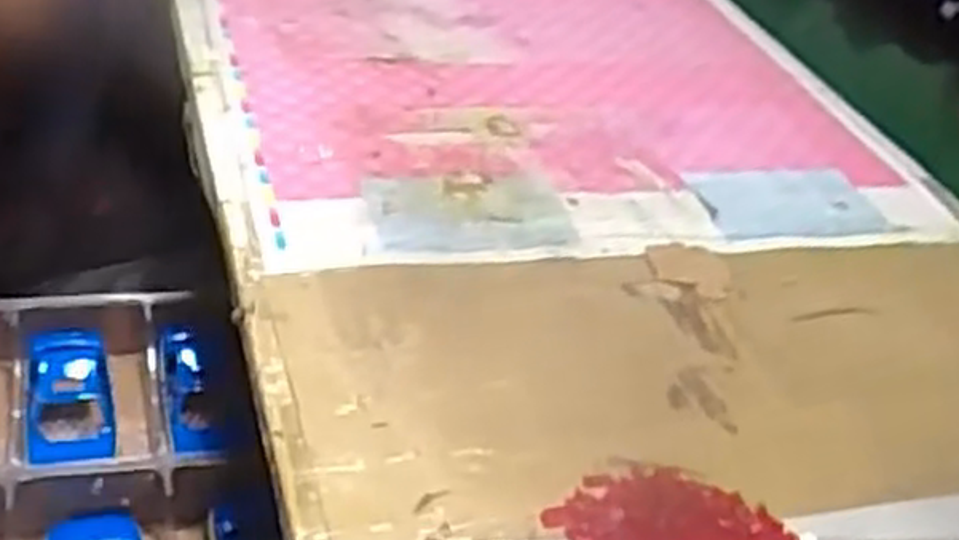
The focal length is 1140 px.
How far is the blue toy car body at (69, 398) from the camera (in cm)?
67.7
